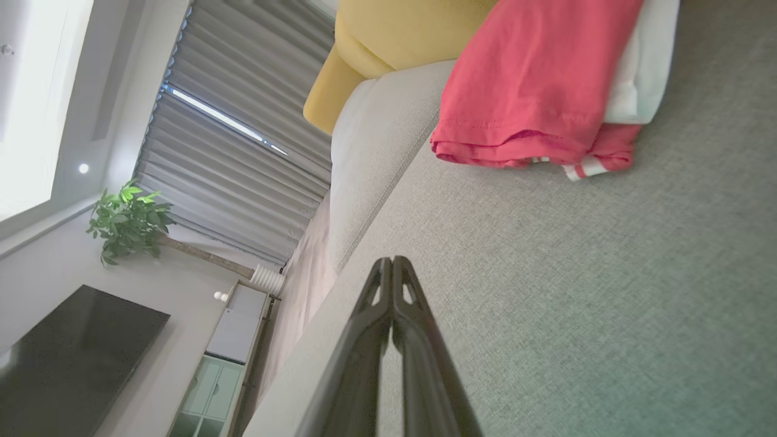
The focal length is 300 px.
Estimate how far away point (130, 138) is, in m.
3.150
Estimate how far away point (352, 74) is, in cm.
244.3
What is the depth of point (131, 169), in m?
3.289
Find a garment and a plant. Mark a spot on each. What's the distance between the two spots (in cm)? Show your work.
Garment: at (527, 87), depth ≈ 17.0 cm
Plant: at (130, 219), depth ≈ 278.0 cm
Difference in the image plane ≈ 254.6 cm
Depth difference = 278.0 − 17.0 = 261.0 cm
Total distance = √(difference in the image plane² + depth difference²) = √(254.6² + 261.0²) = 364.6 cm
